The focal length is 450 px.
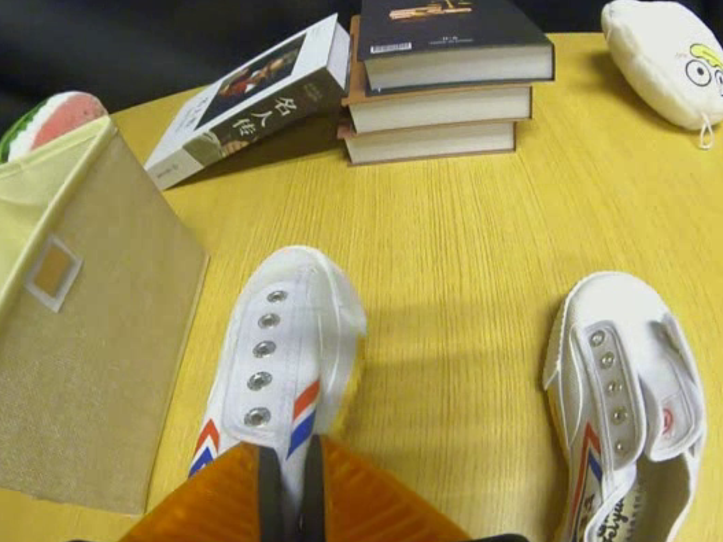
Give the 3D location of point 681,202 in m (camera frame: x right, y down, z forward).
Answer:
(0.291, -0.065, 0.325)

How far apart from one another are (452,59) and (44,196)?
37.2 cm

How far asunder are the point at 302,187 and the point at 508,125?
0.213 meters

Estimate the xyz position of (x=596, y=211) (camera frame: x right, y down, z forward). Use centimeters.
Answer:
(20.0, -5.4, 34.2)

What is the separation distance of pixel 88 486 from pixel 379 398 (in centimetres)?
19.5

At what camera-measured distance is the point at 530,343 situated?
11.20 inches

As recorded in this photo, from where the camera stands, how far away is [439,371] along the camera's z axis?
11.30 inches

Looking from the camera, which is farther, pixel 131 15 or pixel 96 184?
pixel 131 15

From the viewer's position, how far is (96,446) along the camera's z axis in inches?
8.57

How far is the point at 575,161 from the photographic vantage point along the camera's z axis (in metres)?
0.385

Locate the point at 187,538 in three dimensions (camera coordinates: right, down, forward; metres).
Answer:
(-0.036, 0.070, 0.078)

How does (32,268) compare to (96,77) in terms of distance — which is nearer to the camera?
(32,268)

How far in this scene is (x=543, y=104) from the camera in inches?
17.78

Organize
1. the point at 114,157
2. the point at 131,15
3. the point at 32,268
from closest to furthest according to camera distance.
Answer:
the point at 32,268, the point at 114,157, the point at 131,15

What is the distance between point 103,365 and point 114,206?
121 mm

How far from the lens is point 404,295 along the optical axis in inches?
13.05

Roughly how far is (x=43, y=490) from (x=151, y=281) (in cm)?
18.7

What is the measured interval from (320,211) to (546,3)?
0.646 meters

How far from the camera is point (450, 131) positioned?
39.7 centimetres

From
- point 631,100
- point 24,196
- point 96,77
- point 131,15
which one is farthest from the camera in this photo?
point 96,77

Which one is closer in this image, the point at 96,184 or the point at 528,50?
the point at 96,184

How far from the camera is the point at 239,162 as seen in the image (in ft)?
1.596

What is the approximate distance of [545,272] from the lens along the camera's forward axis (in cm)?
31.7
